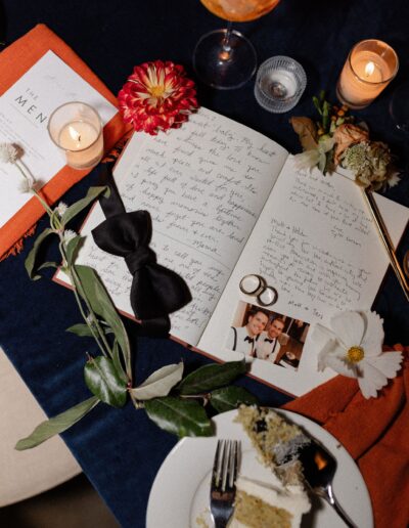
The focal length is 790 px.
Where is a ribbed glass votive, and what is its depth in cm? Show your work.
Location: (279, 84)
Endpoints: (270, 111), (289, 57)
Span in the image = sqrt((289 - 270)^2 + (111 - 57)^2) = 57 px
Real span ≈ 5.5 cm
Distance from the camera = focal length * real span / span in the image = 790 * 5.5 / 57 = 76.2 cm
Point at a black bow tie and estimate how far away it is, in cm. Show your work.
Location: (139, 259)
Endpoints: (102, 165), (168, 312)
Span in the image = sqrt((168 - 102)^2 + (312 - 165)^2) = 161 px
Real span ≈ 14.4 cm
Distance from the camera = focal length * real span / span in the image = 790 * 14.4 / 161 = 70.7 cm
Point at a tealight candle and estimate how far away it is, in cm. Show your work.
Location: (366, 73)
Endpoints: (346, 103), (385, 44)
Span in the image = sqrt((385 - 346)^2 + (103 - 44)^2) = 71 px
Real span ≈ 6.8 cm
Distance from the camera = focal length * real span / span in the image = 790 * 6.8 / 71 = 75.7 cm
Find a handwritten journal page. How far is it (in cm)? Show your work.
Location: (191, 207)
Endpoints: (130, 313), (230, 121)
Span in the image = sqrt((230 - 130)^2 + (313 - 121)^2) = 216 px
Real span ≈ 20.1 cm
Distance from the camera = focal length * real span / span in the image = 790 * 20.1 / 216 = 73.5 cm
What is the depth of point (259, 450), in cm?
66.1
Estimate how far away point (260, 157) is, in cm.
74.3
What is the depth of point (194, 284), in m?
0.717
